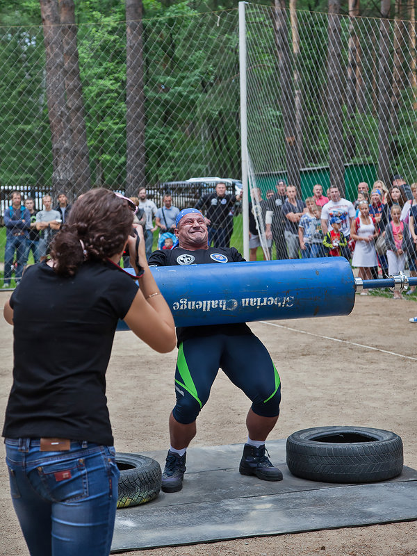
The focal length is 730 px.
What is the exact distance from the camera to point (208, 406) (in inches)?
236

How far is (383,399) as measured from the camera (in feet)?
20.0

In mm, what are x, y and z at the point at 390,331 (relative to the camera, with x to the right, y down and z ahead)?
(2343, 683, 9375)

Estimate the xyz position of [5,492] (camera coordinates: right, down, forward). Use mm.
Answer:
(-1143, 1209, 4117)

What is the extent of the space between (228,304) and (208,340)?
0.33 meters

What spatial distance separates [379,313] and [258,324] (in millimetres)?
1858

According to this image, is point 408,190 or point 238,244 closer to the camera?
point 408,190

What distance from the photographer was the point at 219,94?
20.2 metres

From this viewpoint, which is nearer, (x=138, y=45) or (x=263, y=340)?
(x=263, y=340)

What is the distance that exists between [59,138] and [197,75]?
458 cm

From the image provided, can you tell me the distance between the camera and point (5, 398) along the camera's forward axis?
20.1 ft

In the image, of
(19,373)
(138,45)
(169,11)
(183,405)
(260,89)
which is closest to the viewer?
(19,373)

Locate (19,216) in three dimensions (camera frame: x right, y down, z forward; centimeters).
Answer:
(-372, -121, 1433)

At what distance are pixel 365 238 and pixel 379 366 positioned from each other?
5055 mm

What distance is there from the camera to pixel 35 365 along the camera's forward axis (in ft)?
6.58

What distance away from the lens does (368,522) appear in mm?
3545

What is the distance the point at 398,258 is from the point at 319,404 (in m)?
6.30

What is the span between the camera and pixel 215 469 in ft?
14.3

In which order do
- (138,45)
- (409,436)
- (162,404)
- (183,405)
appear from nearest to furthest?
1. (183,405)
2. (409,436)
3. (162,404)
4. (138,45)

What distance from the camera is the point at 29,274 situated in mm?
2082

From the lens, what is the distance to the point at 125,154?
918 inches

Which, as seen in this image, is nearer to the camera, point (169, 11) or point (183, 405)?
point (183, 405)

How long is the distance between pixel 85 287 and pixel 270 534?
196cm
